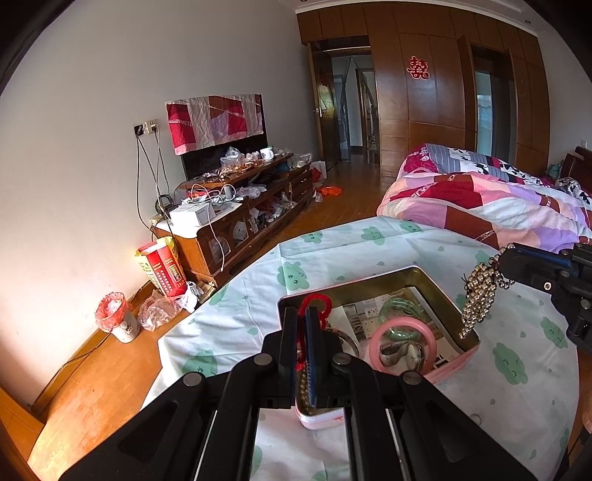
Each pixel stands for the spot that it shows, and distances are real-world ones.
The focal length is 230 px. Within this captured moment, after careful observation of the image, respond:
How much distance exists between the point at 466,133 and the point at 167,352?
3.323 metres

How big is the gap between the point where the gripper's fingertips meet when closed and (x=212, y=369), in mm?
164

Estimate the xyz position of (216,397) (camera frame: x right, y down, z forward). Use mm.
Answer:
(-28, 49, 63)

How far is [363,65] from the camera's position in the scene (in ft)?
9.350

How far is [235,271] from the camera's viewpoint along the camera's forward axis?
1366mm

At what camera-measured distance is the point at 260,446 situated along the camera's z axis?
0.150 metres

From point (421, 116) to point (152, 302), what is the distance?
3.317 meters

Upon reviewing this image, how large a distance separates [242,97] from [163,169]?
2.781ft

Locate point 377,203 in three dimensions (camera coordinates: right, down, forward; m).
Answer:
(0.790, -0.518, 2.152)

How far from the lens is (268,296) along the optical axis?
325mm

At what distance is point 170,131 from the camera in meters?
1.154

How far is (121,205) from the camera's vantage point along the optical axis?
1.010m

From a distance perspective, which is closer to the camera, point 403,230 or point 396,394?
point 396,394

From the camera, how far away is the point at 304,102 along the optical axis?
2463 mm

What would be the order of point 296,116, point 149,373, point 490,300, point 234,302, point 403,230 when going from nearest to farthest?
point 490,300, point 234,302, point 403,230, point 149,373, point 296,116

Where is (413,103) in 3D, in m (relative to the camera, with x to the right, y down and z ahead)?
(1.457, -1.919, 2.127)

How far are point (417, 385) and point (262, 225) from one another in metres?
1.621

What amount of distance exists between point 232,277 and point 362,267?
3.641ft

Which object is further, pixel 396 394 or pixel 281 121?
pixel 281 121

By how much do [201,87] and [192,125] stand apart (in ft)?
1.483

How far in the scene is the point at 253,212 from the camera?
1.543 m

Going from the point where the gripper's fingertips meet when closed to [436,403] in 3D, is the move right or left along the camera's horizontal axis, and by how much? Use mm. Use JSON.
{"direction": "right", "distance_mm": 44}

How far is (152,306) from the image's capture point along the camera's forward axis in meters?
1.029

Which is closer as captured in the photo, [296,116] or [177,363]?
[177,363]

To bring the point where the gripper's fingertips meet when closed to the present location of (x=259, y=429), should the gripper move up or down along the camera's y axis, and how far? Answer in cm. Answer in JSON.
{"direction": "down", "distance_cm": 12.8}

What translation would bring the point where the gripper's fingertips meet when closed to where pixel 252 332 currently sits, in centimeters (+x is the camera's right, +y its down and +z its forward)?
(-5.8, 6.4, 14.2)

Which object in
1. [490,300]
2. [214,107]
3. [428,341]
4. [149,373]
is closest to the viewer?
[490,300]
